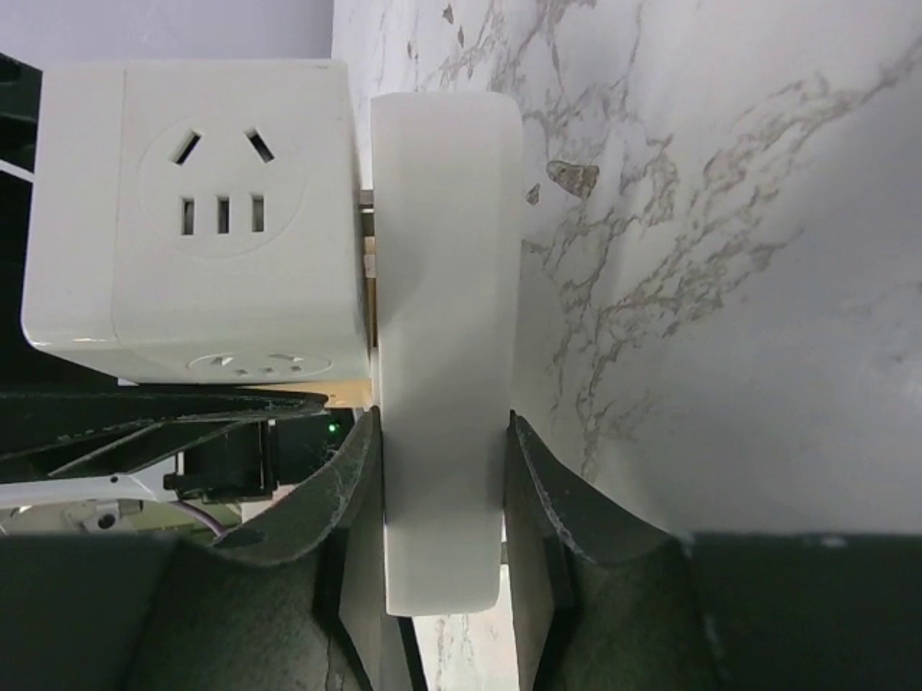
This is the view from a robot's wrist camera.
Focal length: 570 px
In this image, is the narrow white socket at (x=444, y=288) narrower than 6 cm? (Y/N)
Y.
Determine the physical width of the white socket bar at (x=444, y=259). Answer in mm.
Around 28 mm, I'd say.
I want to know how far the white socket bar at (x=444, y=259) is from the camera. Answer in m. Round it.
The white socket bar at (x=444, y=259) sits about 0.11 m away.
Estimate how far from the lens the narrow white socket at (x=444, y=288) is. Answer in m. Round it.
Around 0.11 m.
